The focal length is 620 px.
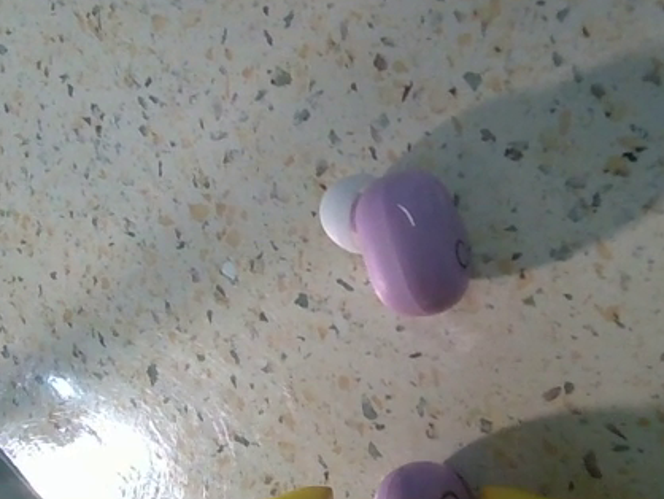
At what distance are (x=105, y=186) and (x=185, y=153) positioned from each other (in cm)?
2.8

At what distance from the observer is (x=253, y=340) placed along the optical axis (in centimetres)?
12.4

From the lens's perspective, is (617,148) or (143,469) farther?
(143,469)

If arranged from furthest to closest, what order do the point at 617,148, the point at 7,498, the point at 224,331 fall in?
the point at 7,498
the point at 224,331
the point at 617,148

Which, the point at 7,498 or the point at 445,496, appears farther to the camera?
the point at 7,498

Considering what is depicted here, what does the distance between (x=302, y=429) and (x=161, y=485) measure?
0.161ft

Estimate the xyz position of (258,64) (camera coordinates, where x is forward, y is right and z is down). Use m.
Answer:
(0.116, -0.013, -0.033)

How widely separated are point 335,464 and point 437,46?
75 millimetres

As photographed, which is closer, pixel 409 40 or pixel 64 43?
pixel 409 40

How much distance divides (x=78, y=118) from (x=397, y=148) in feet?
0.279

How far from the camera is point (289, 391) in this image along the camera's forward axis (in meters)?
0.120

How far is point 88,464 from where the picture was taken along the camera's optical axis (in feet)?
0.539

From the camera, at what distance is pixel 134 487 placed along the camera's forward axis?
0.153 metres

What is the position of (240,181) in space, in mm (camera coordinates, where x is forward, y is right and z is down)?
(122, -17, -13)

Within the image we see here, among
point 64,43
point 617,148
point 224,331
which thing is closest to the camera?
point 617,148

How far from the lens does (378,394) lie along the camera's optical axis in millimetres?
107

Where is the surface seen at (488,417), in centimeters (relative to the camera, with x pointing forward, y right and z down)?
(9.5, 2.5, 2.6)

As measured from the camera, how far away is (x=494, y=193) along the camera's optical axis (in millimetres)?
91

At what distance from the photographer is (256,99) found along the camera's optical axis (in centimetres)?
11.7

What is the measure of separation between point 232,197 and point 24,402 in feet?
0.335

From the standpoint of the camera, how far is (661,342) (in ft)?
0.258

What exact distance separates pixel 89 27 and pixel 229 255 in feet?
0.202

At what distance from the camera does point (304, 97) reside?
0.111m
